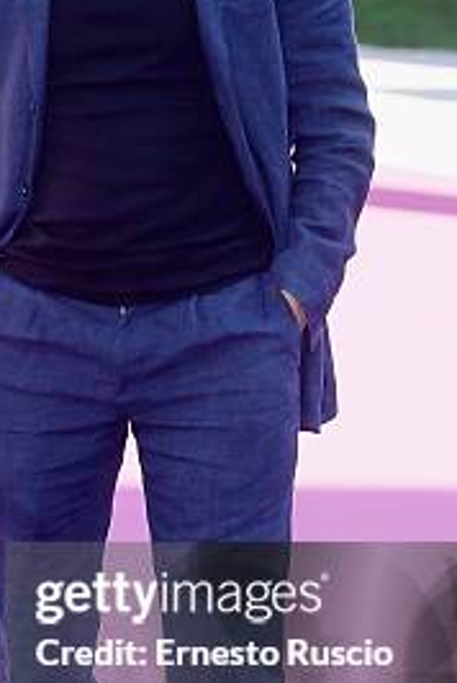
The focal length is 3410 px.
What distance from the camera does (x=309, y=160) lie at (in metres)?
4.62

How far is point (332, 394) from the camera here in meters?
4.82

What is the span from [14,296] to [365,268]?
1135cm

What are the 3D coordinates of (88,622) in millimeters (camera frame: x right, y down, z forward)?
(-193, 388, 4706)

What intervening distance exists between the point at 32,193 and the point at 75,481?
1.33 feet

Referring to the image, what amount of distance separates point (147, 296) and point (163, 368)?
0.10 metres

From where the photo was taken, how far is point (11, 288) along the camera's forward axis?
15.2 feet

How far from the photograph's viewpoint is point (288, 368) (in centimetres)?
460

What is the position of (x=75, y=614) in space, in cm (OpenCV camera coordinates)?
(-21, 38, 468)

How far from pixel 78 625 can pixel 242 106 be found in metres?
0.76

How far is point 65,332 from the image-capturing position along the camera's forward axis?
15.0 ft

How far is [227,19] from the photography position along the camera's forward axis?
449 cm

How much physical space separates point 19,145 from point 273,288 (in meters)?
0.39

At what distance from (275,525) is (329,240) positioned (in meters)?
0.39

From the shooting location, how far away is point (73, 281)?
4555 millimetres

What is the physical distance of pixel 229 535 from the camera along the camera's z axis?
457 cm

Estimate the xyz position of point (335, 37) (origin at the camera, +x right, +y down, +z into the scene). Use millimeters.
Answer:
(143, -409, 4598)

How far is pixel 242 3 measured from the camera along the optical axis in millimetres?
4505
